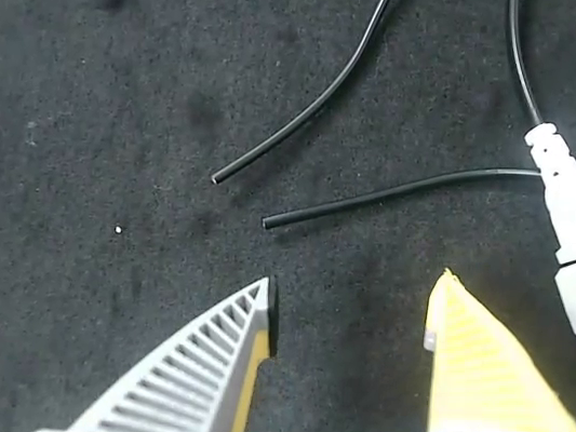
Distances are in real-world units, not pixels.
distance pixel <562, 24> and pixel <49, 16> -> I get 19.1 centimetres.
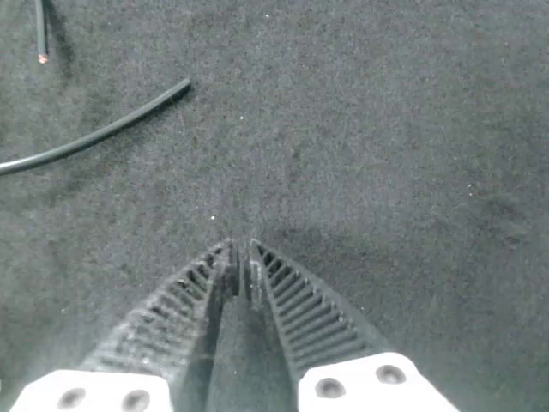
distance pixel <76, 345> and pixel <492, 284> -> I get 14.4 centimetres.
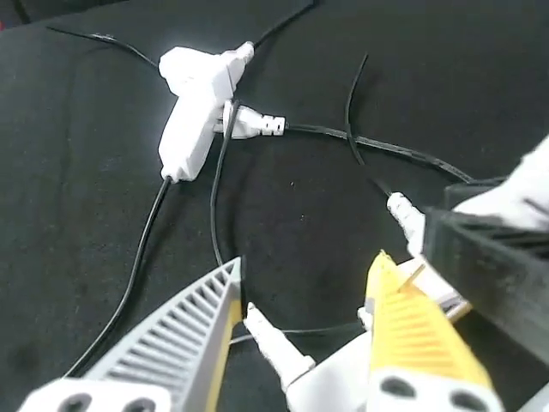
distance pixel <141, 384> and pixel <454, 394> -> I get 5.8 centimetres.
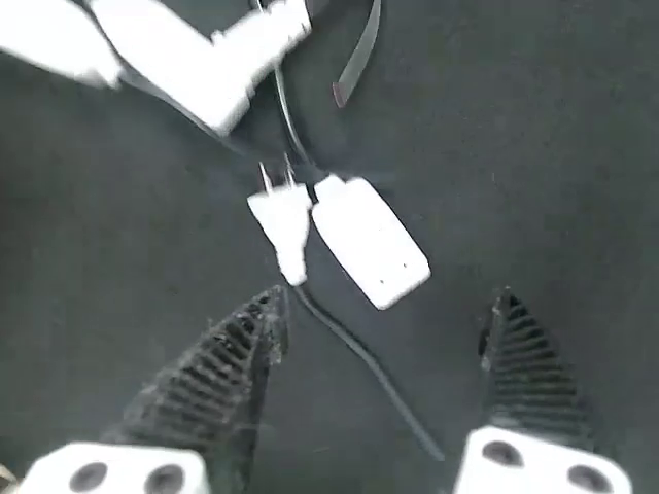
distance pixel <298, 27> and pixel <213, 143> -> I get 6.2 centimetres.
